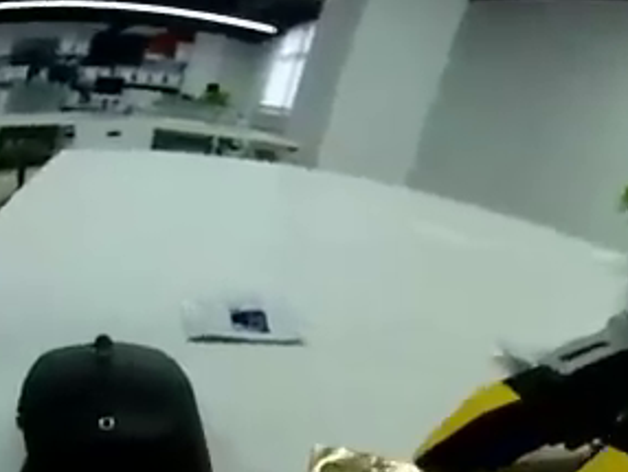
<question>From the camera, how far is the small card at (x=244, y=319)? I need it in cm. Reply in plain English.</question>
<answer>The scene depth at the small card at (x=244, y=319) is 25.8cm.</answer>
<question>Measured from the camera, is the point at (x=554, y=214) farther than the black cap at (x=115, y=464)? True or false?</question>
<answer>true</answer>
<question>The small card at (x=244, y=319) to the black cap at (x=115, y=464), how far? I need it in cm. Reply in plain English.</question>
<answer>Going straight from the small card at (x=244, y=319) to the black cap at (x=115, y=464) covers 16.1cm.</answer>
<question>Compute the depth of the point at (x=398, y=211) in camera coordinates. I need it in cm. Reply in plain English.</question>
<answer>The camera is separated from the point at (x=398, y=211) by 80.2cm.</answer>
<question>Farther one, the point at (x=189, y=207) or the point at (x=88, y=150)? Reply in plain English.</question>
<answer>Ranking the point at (x=189, y=207) and the point at (x=88, y=150) by depth, the farther comes out as the point at (x=88, y=150).</answer>
